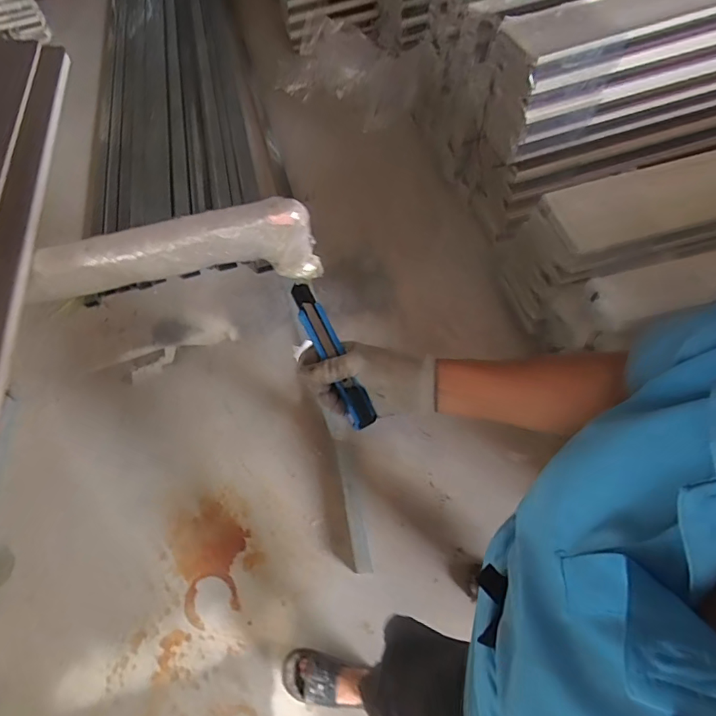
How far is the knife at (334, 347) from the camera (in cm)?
47.3
